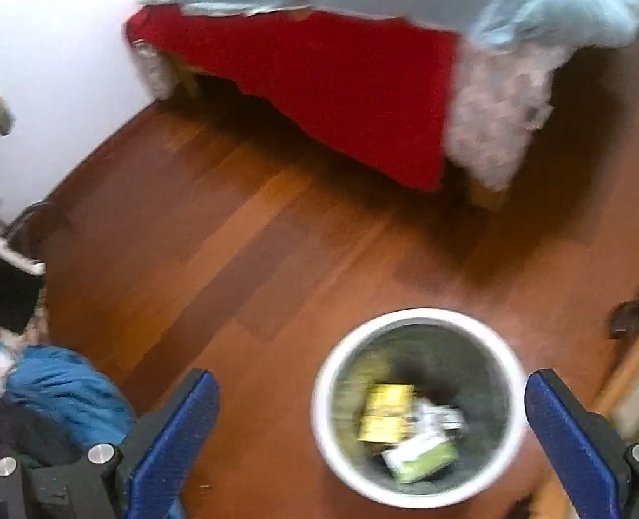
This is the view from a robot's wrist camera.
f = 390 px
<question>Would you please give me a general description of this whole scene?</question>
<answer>The view looks down on a reddish-brown wooden floor, with a round, white-rimmed bin holding some discarded items between two blue-padded gripper fingers. Red, light blue and patterned fabrics hang down at the top, and a pile of dark and blue cloth lies at the left. A white wall is visible in the upper left.</answer>
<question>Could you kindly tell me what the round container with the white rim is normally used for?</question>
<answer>Holding trash.</answer>
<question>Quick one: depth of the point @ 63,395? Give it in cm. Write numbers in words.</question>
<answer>Sixty centimetres</answer>
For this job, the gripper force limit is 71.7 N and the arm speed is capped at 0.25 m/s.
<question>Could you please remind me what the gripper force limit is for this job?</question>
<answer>The gripper force limit is 71.7 N.</answer>
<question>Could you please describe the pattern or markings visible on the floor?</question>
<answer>The floor shows wood planks in varying shades of reddish brown.</answer>
